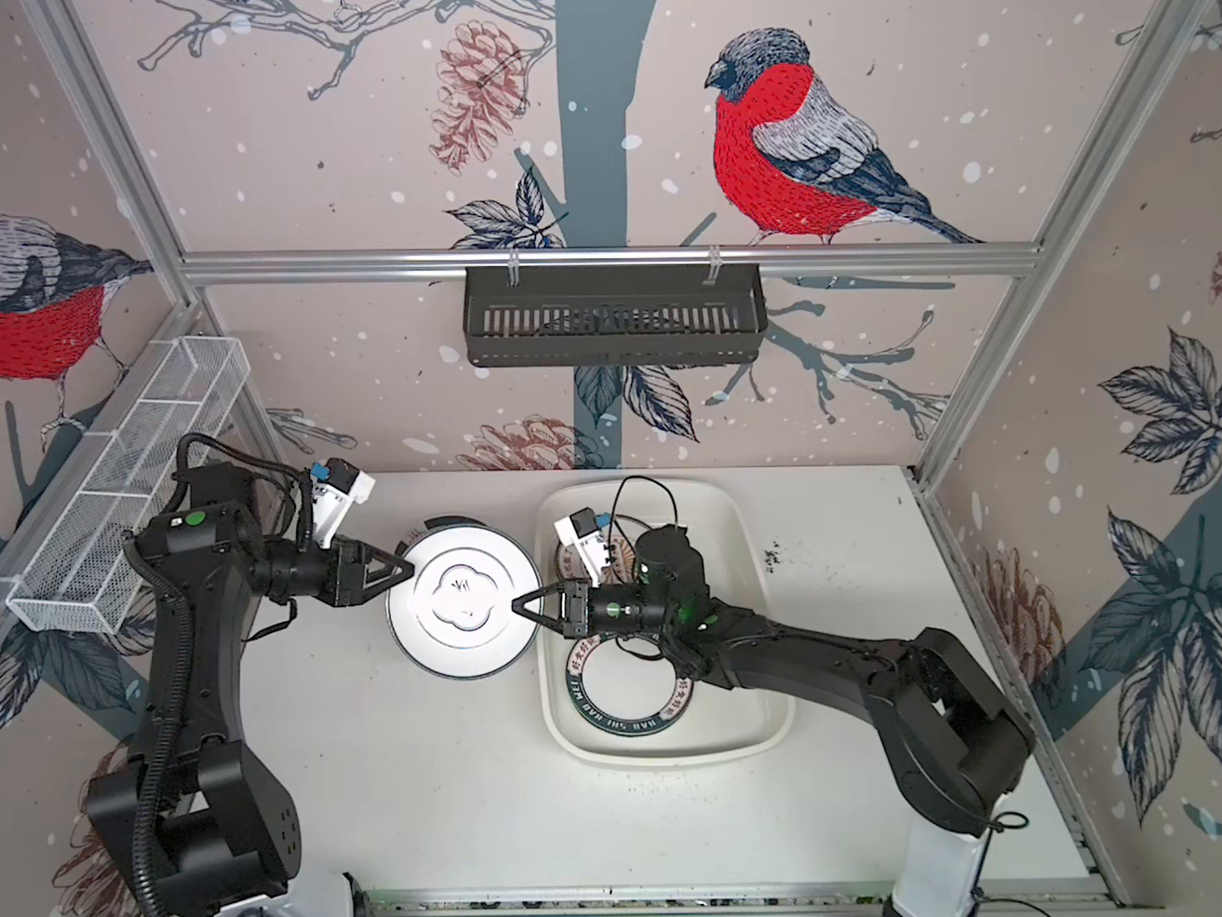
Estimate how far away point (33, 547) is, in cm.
66.8
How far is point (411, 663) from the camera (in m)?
0.770
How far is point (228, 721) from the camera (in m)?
0.469
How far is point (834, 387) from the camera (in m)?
1.148
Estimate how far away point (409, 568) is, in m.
0.754
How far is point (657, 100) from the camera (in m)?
0.827
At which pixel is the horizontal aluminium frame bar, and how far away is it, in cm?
(201, 264), 94.1 cm
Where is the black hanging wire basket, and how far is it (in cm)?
(513, 320), 95.5 cm
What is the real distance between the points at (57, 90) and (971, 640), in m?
1.373
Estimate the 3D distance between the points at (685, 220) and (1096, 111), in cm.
49.5
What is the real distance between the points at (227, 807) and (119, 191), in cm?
81.3
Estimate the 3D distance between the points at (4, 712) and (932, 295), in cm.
126.3
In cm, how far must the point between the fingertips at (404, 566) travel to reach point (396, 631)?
7.5
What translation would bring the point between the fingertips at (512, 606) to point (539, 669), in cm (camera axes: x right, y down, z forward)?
2.8, 9.2, 8.4
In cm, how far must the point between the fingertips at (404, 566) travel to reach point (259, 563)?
18.3
